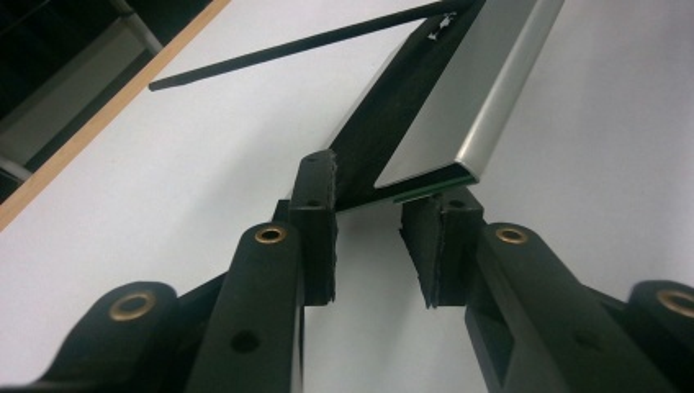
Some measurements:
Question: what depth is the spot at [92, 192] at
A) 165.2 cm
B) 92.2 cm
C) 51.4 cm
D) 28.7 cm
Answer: D)

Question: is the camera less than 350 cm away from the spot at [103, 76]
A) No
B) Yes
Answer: B)

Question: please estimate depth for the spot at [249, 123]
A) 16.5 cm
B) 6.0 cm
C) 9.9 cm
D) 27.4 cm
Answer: D)

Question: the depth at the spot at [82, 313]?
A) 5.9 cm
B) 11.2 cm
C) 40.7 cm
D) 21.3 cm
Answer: D)

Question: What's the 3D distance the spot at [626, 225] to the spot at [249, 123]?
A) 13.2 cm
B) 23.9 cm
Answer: B)

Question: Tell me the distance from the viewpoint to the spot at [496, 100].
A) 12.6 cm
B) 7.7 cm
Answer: B)

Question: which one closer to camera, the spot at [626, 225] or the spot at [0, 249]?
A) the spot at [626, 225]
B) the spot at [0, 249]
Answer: A)

